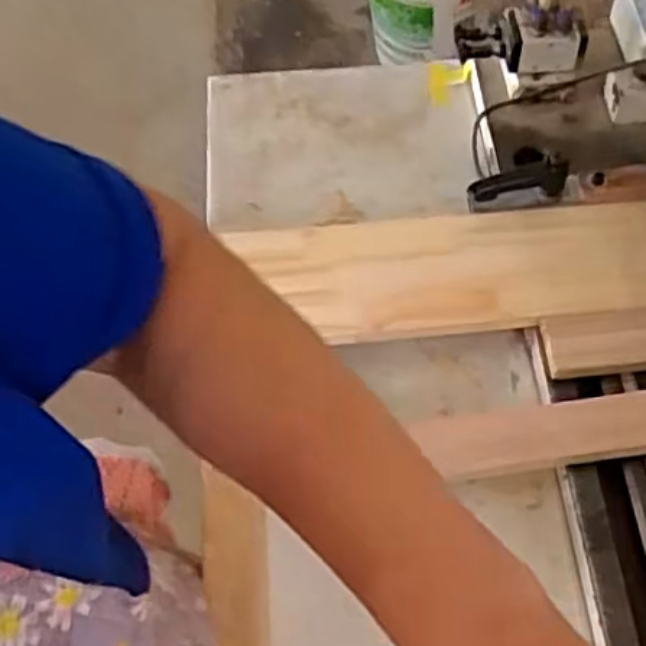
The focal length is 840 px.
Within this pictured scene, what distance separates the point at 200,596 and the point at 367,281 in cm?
25.2

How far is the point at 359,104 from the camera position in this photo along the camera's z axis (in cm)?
77.5

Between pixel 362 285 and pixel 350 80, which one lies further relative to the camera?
pixel 350 80

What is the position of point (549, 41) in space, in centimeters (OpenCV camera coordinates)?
(18.9, -23.4, 68.5)

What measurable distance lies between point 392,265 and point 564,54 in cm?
24.1

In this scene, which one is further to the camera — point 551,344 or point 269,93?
point 269,93

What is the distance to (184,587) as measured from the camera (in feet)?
1.676

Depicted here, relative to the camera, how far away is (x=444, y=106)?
29.80 inches

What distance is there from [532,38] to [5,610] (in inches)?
23.82

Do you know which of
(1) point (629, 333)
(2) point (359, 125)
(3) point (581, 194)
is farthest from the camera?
(2) point (359, 125)

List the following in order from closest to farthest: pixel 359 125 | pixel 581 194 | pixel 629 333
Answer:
1. pixel 629 333
2. pixel 581 194
3. pixel 359 125

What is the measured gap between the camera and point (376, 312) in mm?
610

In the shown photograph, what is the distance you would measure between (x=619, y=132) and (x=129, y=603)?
0.573 m

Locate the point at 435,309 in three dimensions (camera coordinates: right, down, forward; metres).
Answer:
(0.083, -0.010, 0.603)

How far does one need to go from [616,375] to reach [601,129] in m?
0.236

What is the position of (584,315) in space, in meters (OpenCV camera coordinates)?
(0.192, -0.006, 0.596)

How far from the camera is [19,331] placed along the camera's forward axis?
0.337m

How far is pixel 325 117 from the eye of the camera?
75.8 centimetres

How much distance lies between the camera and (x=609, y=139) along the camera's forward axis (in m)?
0.686

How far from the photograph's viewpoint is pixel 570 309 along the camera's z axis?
0.600 m

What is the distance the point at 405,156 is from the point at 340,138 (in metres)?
0.062

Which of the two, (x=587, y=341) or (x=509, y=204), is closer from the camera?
(x=587, y=341)

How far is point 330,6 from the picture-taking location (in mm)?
1938
